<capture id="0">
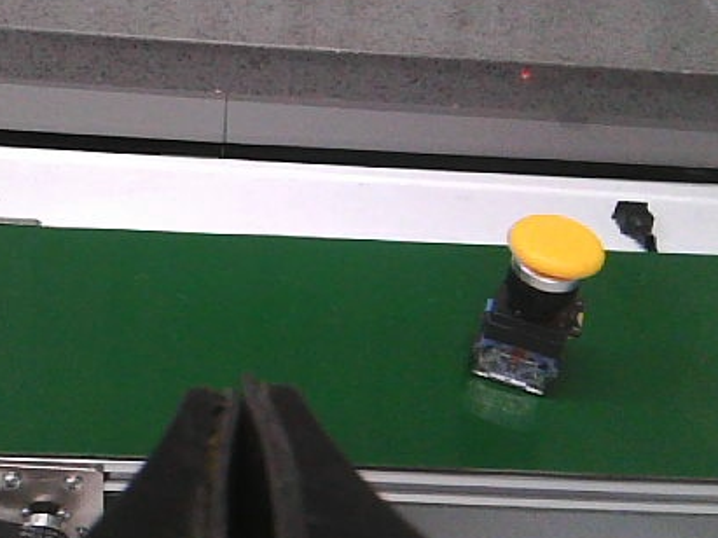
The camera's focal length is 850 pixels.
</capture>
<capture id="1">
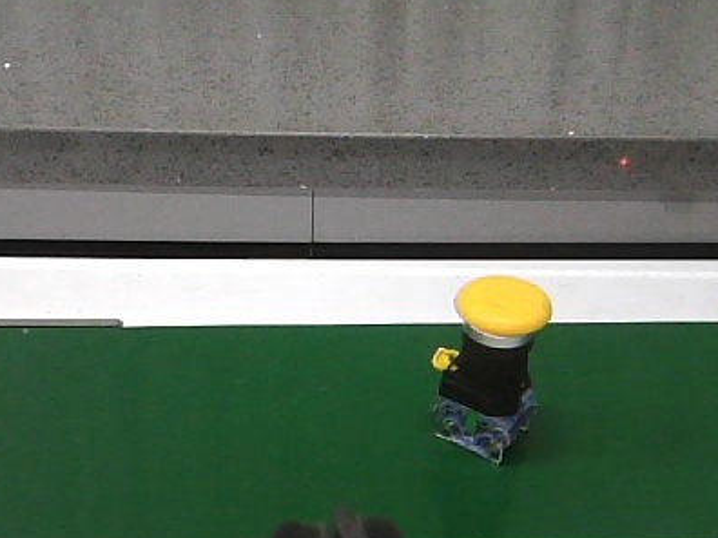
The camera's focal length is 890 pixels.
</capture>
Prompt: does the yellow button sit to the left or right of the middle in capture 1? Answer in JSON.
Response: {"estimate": "right"}

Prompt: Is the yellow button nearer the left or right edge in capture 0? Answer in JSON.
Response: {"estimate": "right"}

